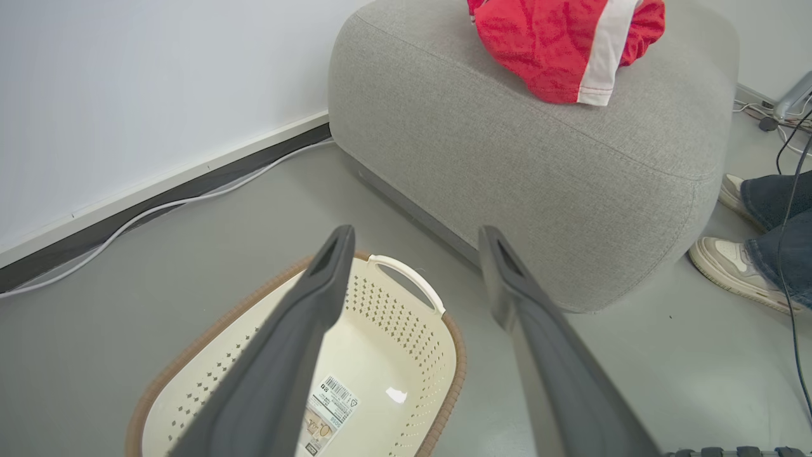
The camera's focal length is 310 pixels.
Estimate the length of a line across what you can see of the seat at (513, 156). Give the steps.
True size: about 47.5 cm
Edges: (349, 156), (725, 156)
Apparent size = 725 - 349 = 376 px
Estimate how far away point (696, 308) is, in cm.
52.9
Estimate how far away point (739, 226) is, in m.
0.678
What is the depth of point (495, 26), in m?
0.304
